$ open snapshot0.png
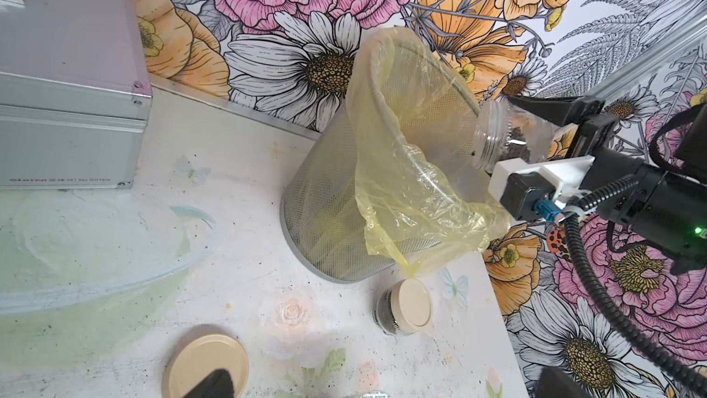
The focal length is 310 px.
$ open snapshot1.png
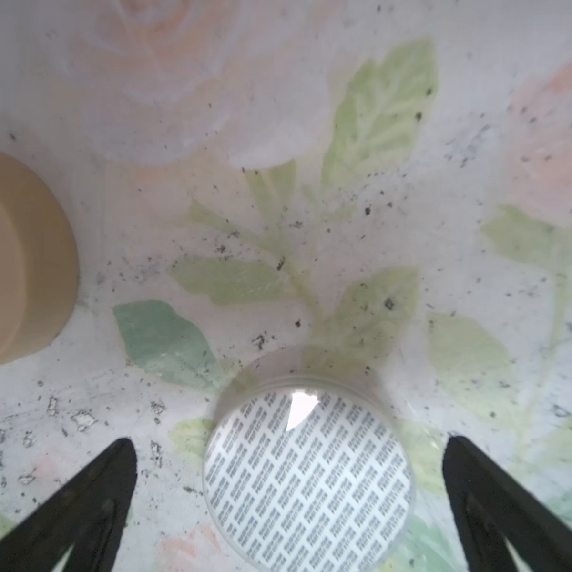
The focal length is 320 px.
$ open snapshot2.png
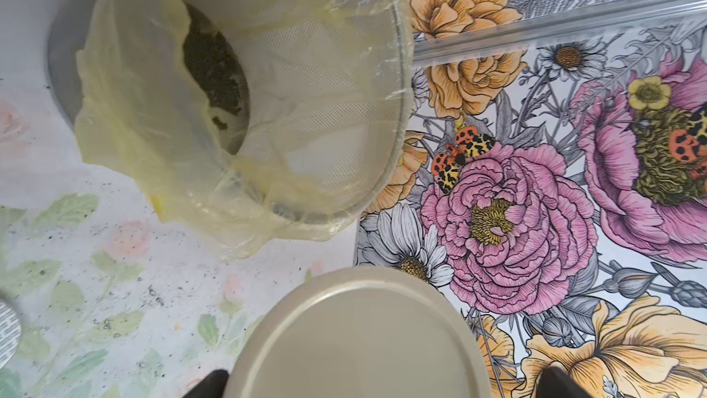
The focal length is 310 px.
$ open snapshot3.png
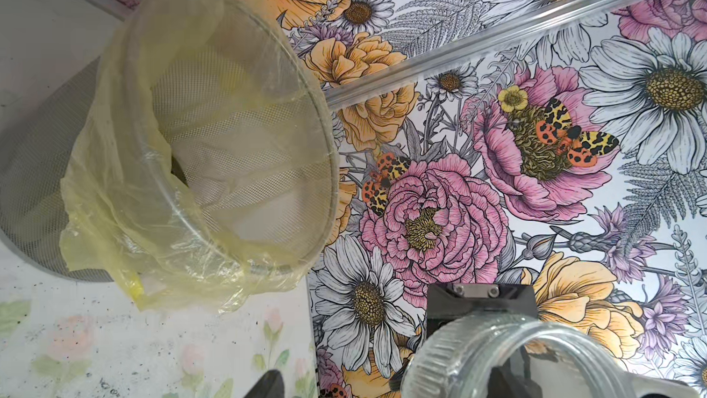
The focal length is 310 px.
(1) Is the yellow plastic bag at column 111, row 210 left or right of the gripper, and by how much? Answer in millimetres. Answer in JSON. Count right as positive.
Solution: {"right_mm": -173}
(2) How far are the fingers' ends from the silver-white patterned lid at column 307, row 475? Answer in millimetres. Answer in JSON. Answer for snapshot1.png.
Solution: {"value_mm": 39}
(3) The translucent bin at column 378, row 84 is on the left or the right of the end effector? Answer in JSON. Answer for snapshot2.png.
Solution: {"value": "left"}
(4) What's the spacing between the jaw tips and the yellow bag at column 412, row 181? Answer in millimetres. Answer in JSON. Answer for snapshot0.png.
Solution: {"value_mm": 224}
